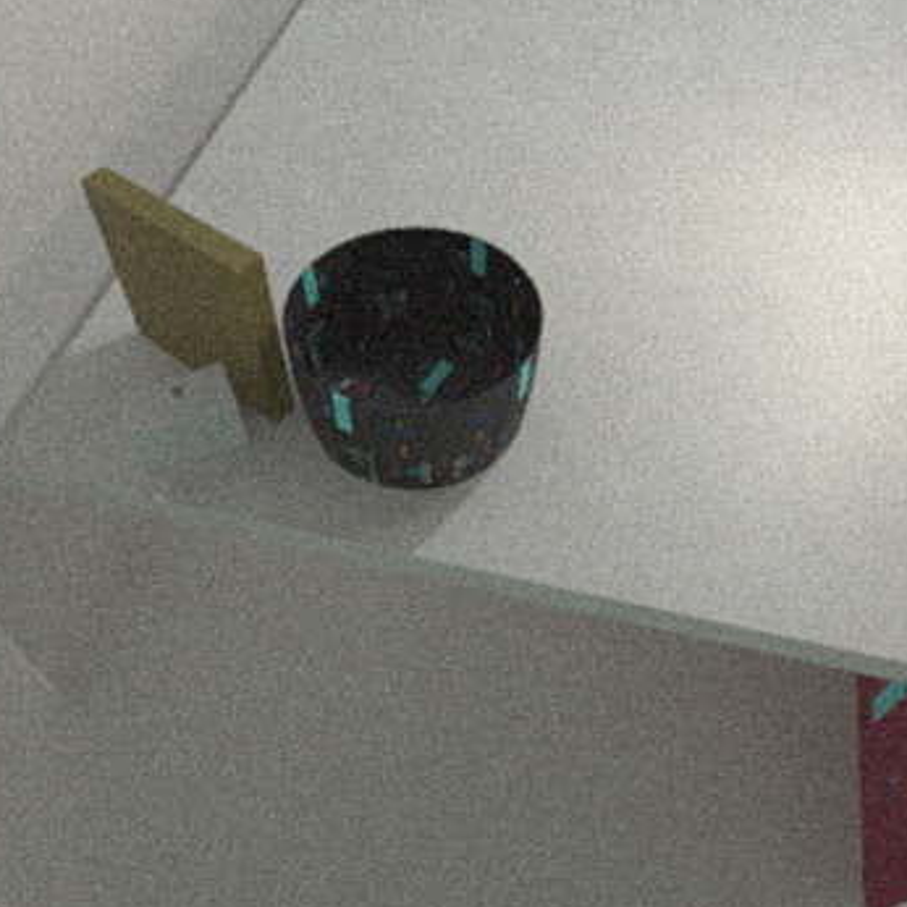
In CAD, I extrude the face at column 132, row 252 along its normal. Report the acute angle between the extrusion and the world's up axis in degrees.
90

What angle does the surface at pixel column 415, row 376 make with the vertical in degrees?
90

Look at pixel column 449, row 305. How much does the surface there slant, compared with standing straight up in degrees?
7

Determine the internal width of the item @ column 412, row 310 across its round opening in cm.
21.1

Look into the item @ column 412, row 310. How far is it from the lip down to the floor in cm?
10.9

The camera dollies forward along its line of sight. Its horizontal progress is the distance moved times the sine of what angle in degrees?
36

